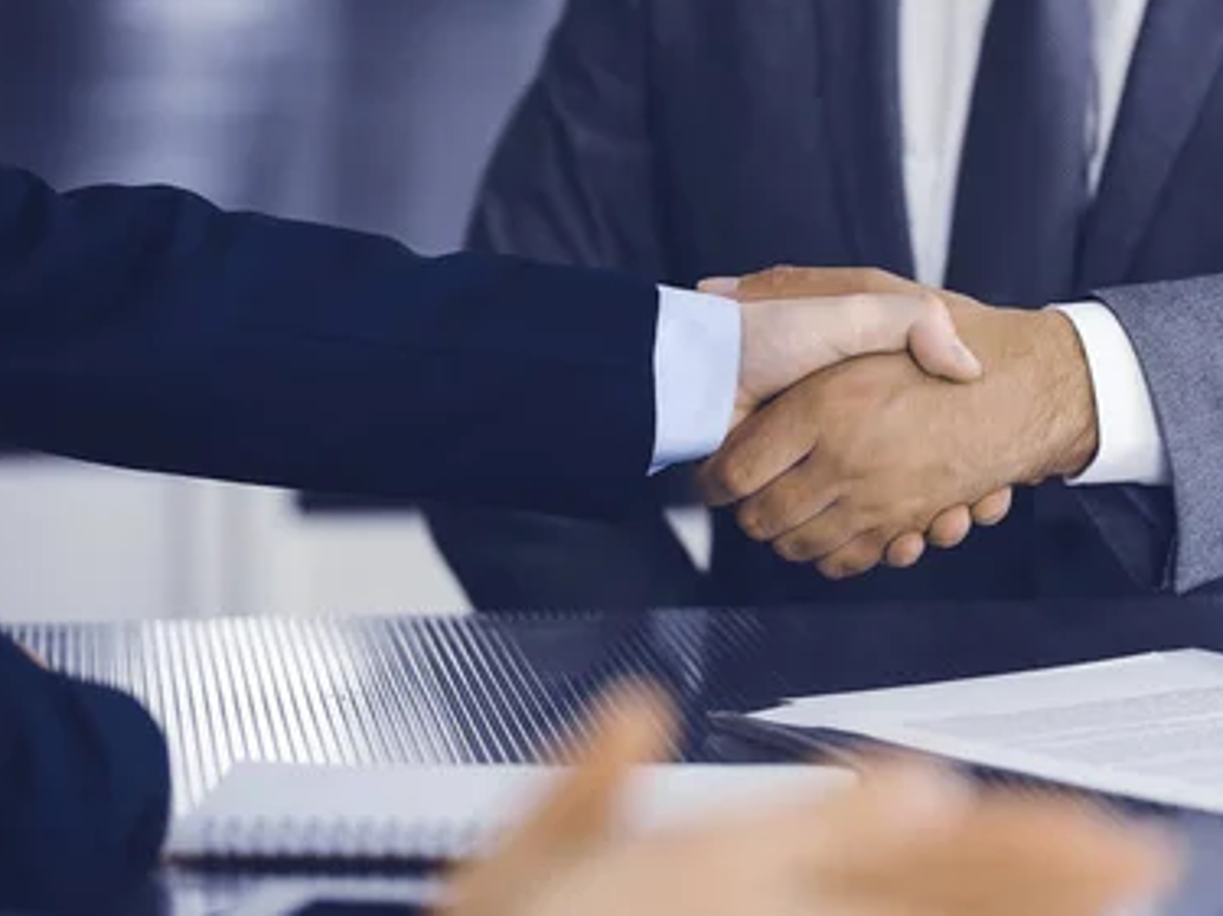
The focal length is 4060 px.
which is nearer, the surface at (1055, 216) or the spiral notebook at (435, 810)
the spiral notebook at (435, 810)
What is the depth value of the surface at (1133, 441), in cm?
169.0 cm
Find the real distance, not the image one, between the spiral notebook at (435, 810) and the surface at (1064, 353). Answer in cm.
55.9 cm
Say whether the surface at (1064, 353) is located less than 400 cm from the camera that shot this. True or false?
true
